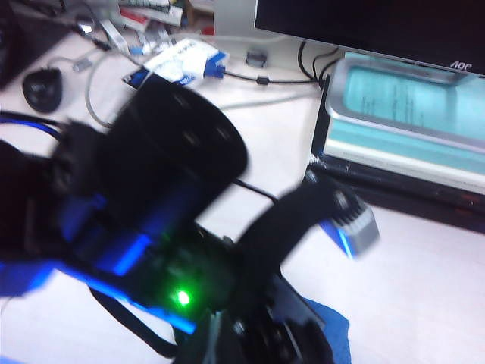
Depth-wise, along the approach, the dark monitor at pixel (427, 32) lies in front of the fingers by 39.1 cm.
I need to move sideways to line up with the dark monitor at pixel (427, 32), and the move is 21.8 cm to the right.
